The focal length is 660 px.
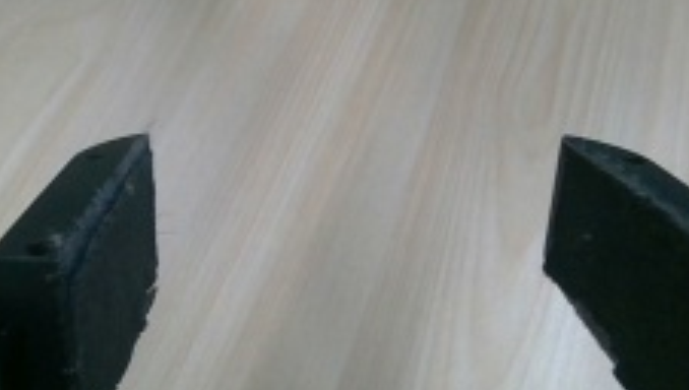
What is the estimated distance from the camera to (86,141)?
214 mm

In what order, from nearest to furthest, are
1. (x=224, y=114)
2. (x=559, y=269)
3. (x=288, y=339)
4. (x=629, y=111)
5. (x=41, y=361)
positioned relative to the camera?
(x=41, y=361) → (x=559, y=269) → (x=288, y=339) → (x=224, y=114) → (x=629, y=111)

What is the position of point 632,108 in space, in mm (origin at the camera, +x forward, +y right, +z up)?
(247, 104, 32)

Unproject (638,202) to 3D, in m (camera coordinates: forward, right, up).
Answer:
(0.088, 0.037, -0.001)

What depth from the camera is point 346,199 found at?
0.706 feet

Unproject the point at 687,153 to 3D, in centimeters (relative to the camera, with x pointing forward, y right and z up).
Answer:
(24.0, 11.9, 1.5)

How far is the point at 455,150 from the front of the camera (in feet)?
0.751

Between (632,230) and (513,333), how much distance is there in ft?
0.388

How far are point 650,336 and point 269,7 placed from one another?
199 millimetres

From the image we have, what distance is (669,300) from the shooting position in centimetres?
8.3

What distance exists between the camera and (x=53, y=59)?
0.228 metres

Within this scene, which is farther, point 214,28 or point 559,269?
point 214,28

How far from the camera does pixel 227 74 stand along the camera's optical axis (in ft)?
0.766

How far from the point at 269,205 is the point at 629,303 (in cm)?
13.6

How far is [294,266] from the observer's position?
0.203 meters

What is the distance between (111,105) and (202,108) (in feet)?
0.104

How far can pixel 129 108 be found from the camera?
22.2cm

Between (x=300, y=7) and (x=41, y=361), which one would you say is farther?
(x=300, y=7)

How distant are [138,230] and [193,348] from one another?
0.334 feet

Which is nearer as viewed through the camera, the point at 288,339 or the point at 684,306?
the point at 684,306

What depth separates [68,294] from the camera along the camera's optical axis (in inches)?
2.75

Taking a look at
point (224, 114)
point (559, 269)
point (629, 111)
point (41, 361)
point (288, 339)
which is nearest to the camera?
point (41, 361)

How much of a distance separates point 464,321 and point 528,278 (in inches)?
1.01
